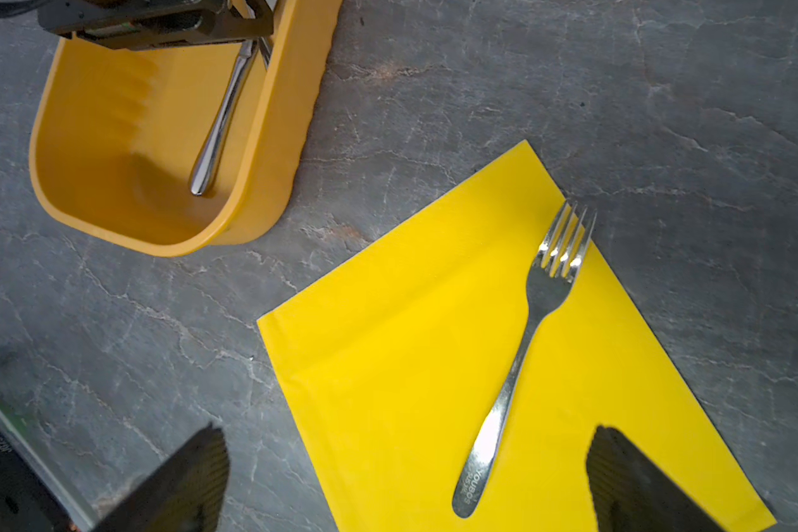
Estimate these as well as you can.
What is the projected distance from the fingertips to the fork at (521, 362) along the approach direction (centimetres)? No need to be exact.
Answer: Still 11 cm.
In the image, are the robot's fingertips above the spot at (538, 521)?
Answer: Yes.
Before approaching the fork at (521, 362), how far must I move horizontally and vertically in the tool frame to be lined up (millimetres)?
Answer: Shift 64 mm to the right and 84 mm down.
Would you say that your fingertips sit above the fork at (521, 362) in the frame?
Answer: No.
